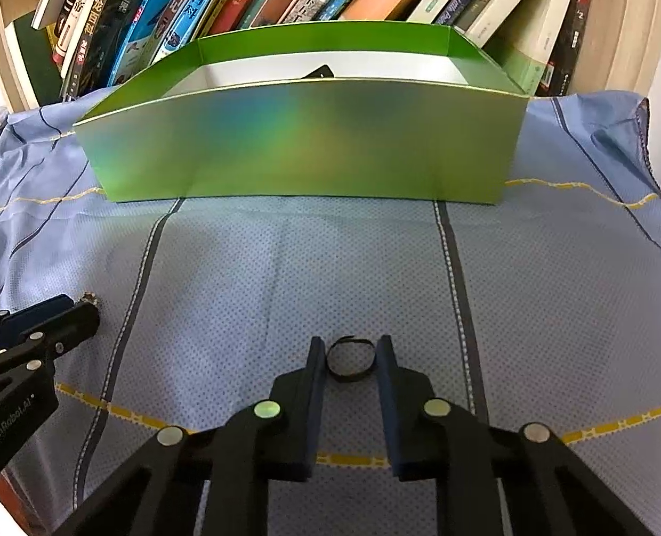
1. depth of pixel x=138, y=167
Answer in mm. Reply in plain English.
Measured from the camera, pixel x=138, y=167 is 183 millimeters away.
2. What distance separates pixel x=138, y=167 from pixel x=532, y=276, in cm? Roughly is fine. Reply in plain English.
Going straight from pixel x=138, y=167 to pixel x=532, y=276 covers 24 centimeters.
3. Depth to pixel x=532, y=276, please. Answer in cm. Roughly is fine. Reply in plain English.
From the lens, pixel x=532, y=276 is about 15 centimeters away.
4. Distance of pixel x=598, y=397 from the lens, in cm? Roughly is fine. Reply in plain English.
From the lens, pixel x=598, y=397 is about 10 centimeters away.
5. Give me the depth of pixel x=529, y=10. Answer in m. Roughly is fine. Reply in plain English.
The camera is separated from pixel x=529, y=10 by 0.22 meters.
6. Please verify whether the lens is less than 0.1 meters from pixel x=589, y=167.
No.
